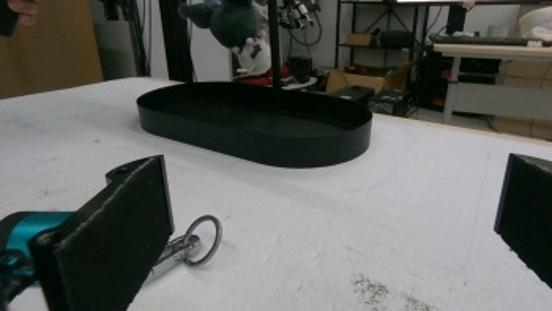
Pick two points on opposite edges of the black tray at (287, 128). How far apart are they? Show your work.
Physical span ≈ 25.3 cm
Edge pixels: (139, 109), (368, 139)
Span in pixels = √((368 - 139)² + (139 - 109)²) = 231 px
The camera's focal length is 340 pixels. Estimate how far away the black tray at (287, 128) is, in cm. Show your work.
Depth = focal length · physical span / span in pixels = 340 · 25.3 / 231 = 37.2 cm
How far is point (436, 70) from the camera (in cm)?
265.6
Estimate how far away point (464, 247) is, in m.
0.209
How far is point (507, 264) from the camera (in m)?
0.194
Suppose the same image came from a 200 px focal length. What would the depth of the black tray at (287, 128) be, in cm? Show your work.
Depth = focal length · physical span / span in pixels = 200 · 25.3 / 231 = 21.9 cm
